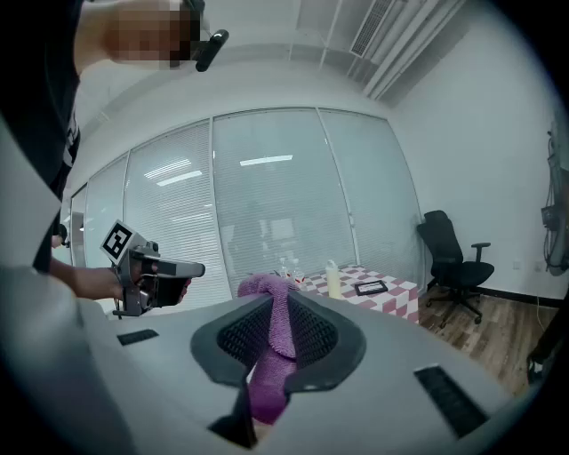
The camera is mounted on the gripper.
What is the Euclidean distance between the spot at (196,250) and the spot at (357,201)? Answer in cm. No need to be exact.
Approx. 144 cm
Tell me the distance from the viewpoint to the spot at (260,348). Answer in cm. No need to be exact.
Approx. 8 cm
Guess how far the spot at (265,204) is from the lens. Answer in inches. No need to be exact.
Approx. 41 in
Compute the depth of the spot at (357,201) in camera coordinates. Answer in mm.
Approx. 1128 mm
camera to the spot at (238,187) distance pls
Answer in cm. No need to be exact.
Approx. 104 cm
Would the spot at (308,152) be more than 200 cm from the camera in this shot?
Nope
